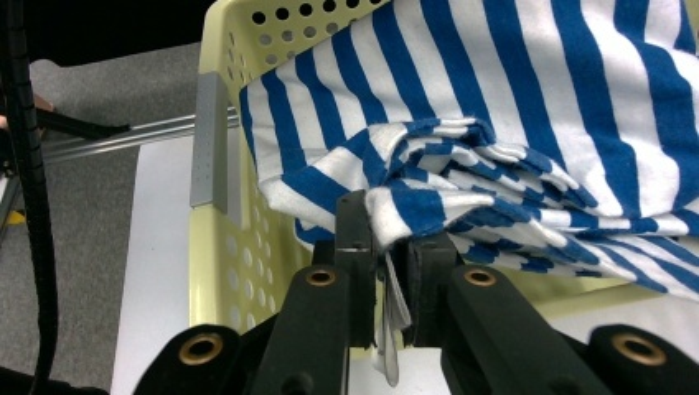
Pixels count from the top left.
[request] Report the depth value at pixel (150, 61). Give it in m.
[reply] 1.373 m.
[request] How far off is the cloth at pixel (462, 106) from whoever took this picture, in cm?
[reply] 12.9 cm.
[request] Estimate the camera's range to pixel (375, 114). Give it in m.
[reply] 0.138 m.
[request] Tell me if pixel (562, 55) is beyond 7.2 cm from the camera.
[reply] Yes.
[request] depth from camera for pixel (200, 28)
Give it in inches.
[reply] 45.8 in.
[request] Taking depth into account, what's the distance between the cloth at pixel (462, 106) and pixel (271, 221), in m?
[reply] 0.132 m.
